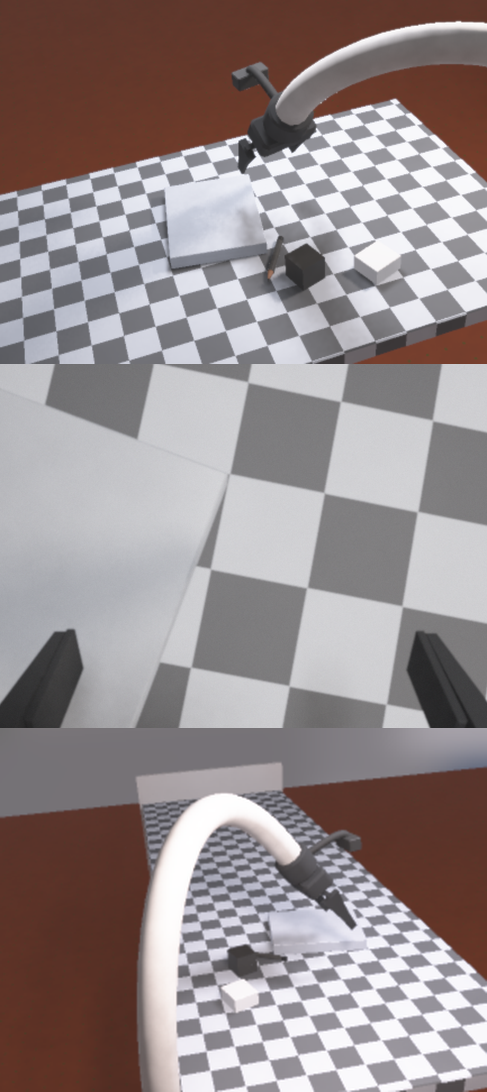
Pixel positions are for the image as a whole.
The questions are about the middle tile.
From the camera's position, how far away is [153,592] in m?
0.198

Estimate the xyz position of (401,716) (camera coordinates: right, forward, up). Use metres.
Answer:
(0.073, 0.221, -0.078)

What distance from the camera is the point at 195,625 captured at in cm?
22.1

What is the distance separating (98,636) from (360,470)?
0.140 meters

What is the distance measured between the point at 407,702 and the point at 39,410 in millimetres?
207

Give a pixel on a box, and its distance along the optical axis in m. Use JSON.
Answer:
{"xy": [44, 564], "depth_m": 0.197}

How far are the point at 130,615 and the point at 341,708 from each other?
0.104 meters

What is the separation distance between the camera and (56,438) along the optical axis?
0.661 ft

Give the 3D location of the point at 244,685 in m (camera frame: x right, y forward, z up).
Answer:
(0.001, 0.219, -0.063)

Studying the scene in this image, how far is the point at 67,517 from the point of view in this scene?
19.9 cm

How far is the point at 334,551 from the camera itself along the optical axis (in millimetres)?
226

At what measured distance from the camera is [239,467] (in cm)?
22.8

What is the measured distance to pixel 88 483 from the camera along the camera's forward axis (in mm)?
200

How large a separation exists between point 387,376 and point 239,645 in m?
0.147

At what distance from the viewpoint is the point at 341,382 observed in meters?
0.233
